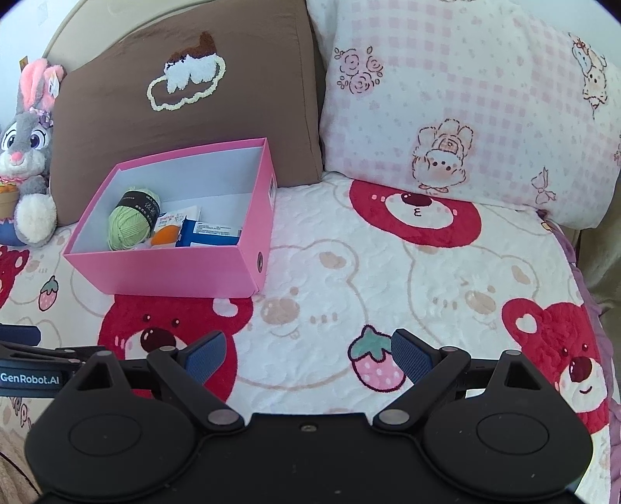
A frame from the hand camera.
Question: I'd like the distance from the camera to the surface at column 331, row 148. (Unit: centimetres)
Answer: It's about 44.6 cm away.

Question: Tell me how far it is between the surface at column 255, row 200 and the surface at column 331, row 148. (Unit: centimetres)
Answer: Close to 19.5 cm.

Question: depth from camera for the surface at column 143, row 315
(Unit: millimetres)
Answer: About 355 mm.

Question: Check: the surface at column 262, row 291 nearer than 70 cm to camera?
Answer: Yes

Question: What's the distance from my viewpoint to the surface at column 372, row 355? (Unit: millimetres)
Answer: The surface at column 372, row 355 sits about 310 mm away.

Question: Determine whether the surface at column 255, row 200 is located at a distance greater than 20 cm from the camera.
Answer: Yes

